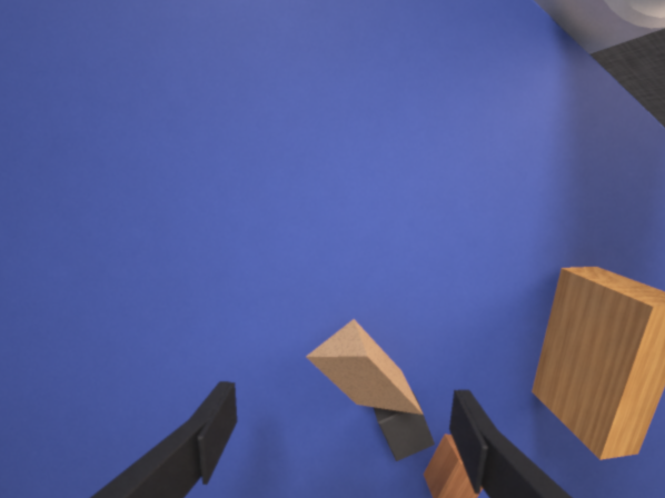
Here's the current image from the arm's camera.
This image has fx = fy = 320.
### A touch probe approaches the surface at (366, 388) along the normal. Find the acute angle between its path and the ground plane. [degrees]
45°

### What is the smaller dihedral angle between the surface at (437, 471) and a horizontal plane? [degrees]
90°

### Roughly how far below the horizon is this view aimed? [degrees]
73°

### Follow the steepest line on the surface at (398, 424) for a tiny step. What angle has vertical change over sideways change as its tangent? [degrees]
0°

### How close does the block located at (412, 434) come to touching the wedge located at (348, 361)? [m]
0.009 m

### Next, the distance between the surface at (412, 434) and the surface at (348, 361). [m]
0.080 m

